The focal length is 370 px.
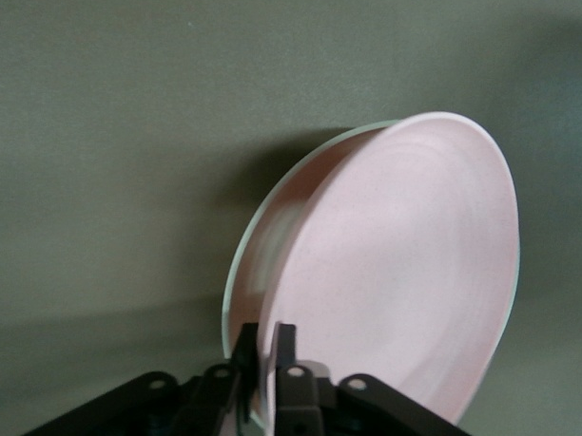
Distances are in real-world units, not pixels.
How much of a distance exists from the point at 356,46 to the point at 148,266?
0.16 meters

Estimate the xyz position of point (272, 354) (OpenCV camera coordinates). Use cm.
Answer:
(-0.7, 5.1, 13.7)

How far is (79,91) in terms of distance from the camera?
0.15 metres

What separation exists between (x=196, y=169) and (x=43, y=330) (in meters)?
0.10

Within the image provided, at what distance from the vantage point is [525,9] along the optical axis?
0.23 metres

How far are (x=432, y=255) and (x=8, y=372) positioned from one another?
0.22 metres

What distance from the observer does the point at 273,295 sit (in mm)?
142

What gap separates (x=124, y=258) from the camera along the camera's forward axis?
0.17m

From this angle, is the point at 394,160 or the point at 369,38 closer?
the point at 394,160

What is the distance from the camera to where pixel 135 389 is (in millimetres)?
108

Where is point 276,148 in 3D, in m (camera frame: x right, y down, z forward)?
(-0.008, -0.036, 0.191)

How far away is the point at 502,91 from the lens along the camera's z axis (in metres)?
0.24

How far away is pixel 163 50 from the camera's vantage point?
163 mm

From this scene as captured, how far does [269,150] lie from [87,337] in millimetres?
127

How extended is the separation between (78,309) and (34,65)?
10.7cm

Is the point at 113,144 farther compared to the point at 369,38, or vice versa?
the point at 369,38

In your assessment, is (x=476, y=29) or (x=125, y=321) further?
(x=476, y=29)

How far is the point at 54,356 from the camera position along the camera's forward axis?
0.17 metres

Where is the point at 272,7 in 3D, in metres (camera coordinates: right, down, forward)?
(-0.009, -0.101, 0.177)

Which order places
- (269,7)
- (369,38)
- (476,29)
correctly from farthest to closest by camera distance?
(476,29), (369,38), (269,7)

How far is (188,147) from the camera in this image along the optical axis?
17.5cm

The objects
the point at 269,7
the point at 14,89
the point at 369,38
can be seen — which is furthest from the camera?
the point at 369,38

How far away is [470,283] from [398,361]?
6.4 centimetres
